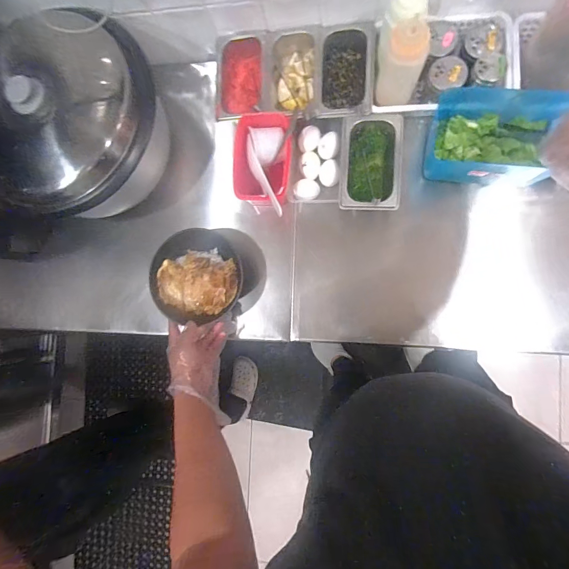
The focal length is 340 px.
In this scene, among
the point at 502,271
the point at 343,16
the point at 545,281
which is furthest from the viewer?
the point at 502,271

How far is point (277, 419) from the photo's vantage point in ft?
4.933

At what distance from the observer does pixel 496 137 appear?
23.61 inches

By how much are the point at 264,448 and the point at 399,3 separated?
1.527 metres

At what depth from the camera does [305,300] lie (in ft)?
2.267

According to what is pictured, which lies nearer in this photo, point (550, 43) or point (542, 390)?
point (550, 43)

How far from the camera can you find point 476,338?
62.84 inches

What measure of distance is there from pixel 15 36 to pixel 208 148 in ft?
1.217

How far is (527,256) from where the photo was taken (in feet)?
4.692

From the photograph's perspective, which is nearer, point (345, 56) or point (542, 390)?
point (345, 56)

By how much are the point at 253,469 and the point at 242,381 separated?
38.3 cm

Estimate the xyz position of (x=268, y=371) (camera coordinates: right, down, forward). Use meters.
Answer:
(-0.068, 0.379, 1.489)

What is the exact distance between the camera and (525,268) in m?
1.452

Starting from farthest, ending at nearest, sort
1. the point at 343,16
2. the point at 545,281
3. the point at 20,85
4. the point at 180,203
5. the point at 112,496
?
the point at 545,281 → the point at 112,496 → the point at 180,203 → the point at 343,16 → the point at 20,85

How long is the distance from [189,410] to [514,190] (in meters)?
1.499

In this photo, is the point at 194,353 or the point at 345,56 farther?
the point at 345,56

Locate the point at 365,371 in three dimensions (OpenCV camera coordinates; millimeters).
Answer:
(318, 340, 1335)

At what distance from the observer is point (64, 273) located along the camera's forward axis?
2.630ft

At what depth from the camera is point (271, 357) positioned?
1475mm

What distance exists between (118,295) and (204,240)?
27.8 cm

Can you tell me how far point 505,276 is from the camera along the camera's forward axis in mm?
1533

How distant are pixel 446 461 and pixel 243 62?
2.610 ft

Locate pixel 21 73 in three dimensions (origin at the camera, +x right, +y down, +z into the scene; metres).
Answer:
(-0.421, -0.337, 0.547)
